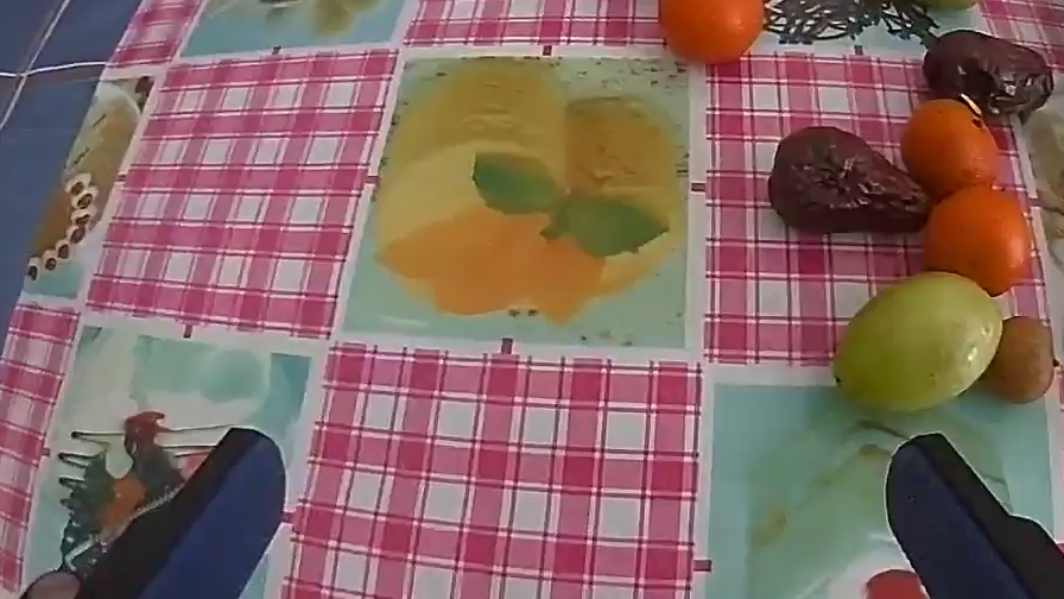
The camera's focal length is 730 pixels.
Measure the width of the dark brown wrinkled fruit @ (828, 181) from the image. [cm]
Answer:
3.0cm
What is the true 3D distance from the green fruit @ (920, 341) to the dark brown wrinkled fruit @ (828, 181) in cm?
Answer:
5.6cm
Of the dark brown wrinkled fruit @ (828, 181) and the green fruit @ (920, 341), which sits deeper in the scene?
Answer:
The dark brown wrinkled fruit
